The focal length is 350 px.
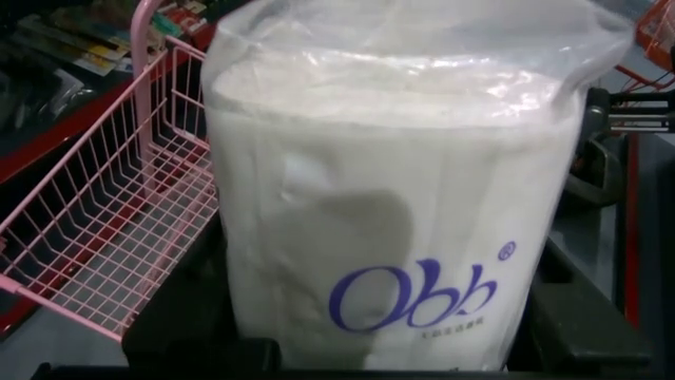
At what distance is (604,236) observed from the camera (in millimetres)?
1476

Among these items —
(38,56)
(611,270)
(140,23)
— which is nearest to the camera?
(140,23)

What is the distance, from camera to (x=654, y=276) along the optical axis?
4.318 ft

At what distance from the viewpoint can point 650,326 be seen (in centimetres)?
119.5

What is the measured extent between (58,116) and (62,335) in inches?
25.61

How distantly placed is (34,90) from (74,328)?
0.690 m

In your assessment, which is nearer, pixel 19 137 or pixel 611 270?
pixel 19 137

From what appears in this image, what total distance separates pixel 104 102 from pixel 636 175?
7.015 ft

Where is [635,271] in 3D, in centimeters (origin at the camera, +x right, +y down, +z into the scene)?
(117.1, 30.5, 131.4)

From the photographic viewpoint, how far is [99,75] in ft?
2.829

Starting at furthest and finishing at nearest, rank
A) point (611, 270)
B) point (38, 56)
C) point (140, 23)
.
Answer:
point (611, 270) → point (38, 56) → point (140, 23)

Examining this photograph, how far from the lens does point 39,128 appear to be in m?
0.769

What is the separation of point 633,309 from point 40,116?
1.889 metres

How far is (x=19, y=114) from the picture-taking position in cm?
74.3

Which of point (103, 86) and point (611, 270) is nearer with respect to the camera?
point (103, 86)

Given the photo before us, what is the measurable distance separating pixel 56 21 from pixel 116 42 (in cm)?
14.8

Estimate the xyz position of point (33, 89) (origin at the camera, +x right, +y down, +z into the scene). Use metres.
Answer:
(-0.671, -0.233, 0.769)

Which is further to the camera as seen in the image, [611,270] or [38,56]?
[611,270]

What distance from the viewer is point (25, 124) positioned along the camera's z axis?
751 mm

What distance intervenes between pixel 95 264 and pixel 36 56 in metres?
0.642

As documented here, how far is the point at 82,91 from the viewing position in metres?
0.826

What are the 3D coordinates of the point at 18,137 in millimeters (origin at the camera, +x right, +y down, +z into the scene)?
(-680, -120, 744)

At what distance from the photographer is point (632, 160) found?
164.1 cm
